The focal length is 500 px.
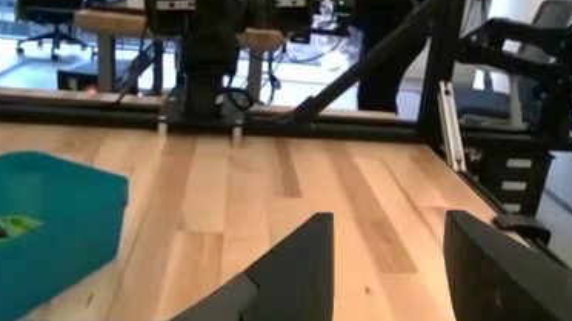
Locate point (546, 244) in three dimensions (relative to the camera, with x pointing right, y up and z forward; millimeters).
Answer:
(288, -94, 520)

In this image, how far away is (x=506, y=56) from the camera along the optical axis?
0.800 metres

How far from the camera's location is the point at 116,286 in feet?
1.349

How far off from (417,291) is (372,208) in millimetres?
159

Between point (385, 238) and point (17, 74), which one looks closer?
point (385, 238)

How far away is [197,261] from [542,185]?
65.1cm

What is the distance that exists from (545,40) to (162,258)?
0.689m

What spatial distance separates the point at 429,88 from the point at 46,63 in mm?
3622

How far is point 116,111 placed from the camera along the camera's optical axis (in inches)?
30.93

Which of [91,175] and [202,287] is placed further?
[91,175]

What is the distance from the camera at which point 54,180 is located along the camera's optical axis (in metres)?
0.469

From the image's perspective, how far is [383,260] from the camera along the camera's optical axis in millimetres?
468

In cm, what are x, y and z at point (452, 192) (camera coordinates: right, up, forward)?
(21.9, -4.2, 63.1)

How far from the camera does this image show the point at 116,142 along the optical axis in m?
0.704

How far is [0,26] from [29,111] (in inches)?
147.28

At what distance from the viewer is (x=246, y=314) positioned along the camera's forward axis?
6.4 centimetres

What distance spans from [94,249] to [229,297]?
384 millimetres

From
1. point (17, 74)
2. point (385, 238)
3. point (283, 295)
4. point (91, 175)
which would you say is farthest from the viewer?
point (17, 74)

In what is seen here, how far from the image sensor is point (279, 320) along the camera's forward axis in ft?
0.206

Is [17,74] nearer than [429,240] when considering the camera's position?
No

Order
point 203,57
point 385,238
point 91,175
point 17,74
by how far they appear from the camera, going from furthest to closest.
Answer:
point 17,74 > point 203,57 > point 385,238 > point 91,175

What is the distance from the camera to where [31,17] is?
3.745m

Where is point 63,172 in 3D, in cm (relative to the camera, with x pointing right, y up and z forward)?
(-19.2, -1.0, 46.3)
